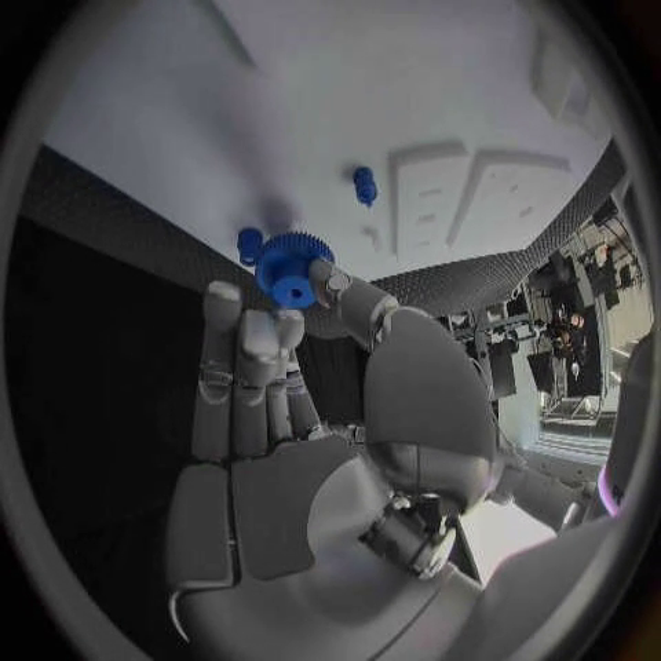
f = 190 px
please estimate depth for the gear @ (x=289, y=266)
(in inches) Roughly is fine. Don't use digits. five inches
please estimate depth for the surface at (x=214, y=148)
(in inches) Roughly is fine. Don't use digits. three inches
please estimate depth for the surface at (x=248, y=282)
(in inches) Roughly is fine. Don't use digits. nine inches
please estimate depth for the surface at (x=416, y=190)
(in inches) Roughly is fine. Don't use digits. four inches
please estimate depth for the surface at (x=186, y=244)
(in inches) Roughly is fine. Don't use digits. five inches
